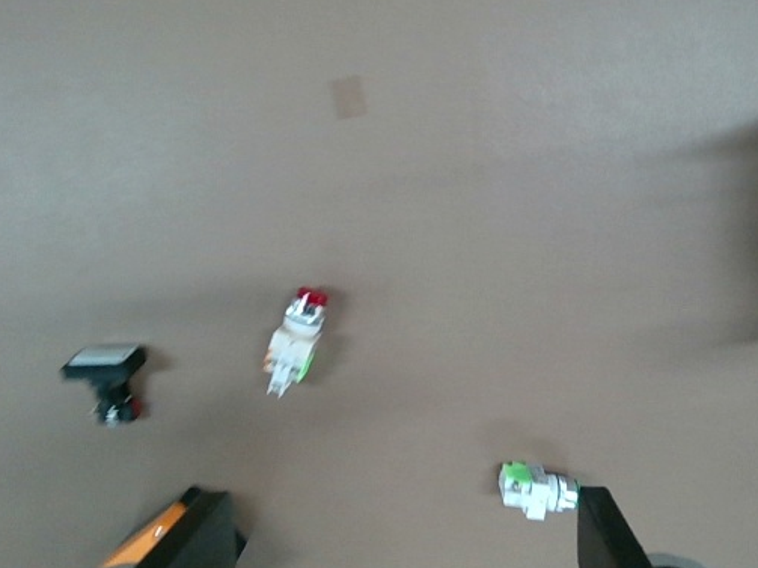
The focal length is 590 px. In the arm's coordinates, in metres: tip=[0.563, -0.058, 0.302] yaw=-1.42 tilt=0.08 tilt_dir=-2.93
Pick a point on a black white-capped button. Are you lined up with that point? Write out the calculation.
Black white-capped button: at (106, 375)
Going straight down, the gripper lands at: (431, 295)
Error right in the picture ~ -0.249 m
Error up in the picture ~ -0.051 m
Picture right, in the arm's axes = (cos(yaw), sin(yaw)) = (cos(-1.42), sin(-1.42)) = (0.150, -0.989)
Picture up, in the arm's axes = (-sin(yaw), cos(yaw)) = (0.989, 0.150)
Move = error right * picture right + error up * picture up = -0.249 * (0.150, -0.989) + (-0.051) * (0.989, 0.150) = (-0.088, 0.239) m
Goal = tip + move = (0.563, -0.058) + (-0.088, 0.239) = (0.475, 0.181) m
Length of the move = sqrt((-0.088)**2 + 0.239**2) = 0.255 m
Lined up (within 0.02 m)? 0.255 >= 0.02, so no
